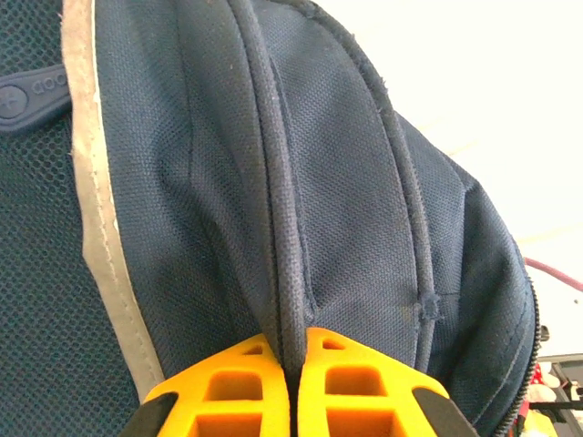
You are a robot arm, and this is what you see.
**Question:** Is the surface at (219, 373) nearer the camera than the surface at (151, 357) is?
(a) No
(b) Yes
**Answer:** b

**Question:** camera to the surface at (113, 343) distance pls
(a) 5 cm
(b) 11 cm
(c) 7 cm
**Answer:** b

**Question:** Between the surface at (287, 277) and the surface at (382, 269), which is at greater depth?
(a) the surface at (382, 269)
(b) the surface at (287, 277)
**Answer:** a

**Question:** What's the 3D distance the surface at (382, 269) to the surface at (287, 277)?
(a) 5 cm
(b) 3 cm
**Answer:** b

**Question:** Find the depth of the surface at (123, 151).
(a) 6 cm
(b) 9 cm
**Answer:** b

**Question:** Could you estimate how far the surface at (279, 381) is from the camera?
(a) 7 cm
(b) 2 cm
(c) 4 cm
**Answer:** a

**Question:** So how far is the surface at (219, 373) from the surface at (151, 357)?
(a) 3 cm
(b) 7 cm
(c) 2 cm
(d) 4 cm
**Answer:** d

